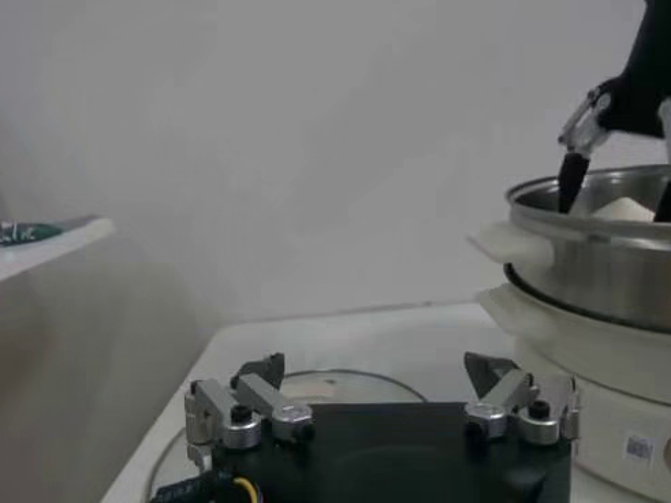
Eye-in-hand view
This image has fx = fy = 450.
[INFO] depth reading for the spot at pixel (483, 81): 25.4in
[INFO] closest between the spot at pixel (407, 175) and the spot at pixel (584, 137): the spot at pixel (584, 137)
[INFO] depth to the spot at pixel (421, 66): 25.4in
